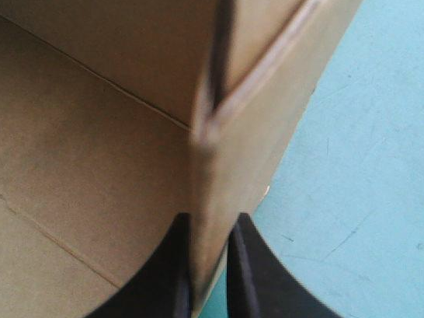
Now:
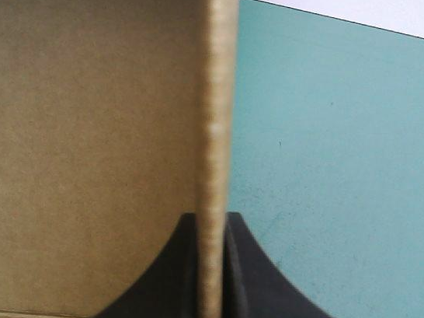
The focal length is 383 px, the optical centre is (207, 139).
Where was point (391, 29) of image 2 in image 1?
out of view
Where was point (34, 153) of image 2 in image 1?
out of view
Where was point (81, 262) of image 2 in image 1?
out of view
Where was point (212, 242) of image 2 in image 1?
moved
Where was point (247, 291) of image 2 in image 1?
on the gripper
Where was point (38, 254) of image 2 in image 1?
out of view
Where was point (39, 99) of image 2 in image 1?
out of view
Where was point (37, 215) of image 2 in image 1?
out of view
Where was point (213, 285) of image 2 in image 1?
moved
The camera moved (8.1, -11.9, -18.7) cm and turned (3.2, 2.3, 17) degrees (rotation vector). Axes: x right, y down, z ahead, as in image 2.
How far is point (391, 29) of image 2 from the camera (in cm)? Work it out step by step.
Same point in image 1: out of view, so can't triangulate
Depth ≈ 54.2 cm
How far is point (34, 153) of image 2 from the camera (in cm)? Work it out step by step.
Same point in image 1: out of view, so can't triangulate
Depth ≈ 18.3 cm
